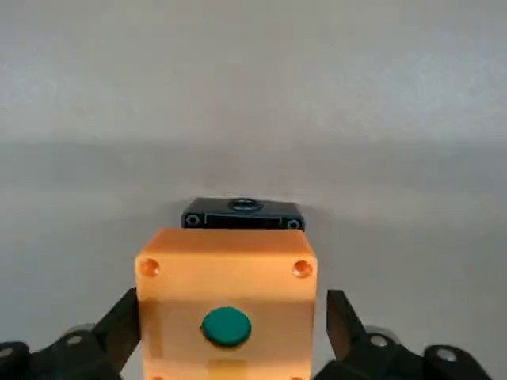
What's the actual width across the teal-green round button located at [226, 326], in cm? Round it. 2 centimetres
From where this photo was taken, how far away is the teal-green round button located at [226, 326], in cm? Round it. 13 centimetres
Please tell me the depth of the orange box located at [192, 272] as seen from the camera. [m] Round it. 0.13 metres
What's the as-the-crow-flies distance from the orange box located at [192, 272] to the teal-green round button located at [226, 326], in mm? 28 millimetres
